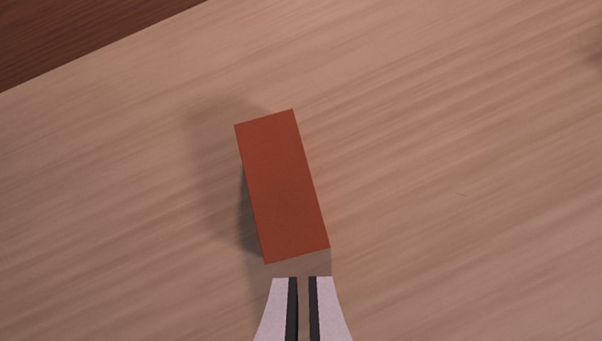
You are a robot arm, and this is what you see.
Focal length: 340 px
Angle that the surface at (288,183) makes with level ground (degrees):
0
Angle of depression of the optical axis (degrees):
76
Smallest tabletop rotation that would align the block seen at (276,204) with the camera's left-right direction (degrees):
75
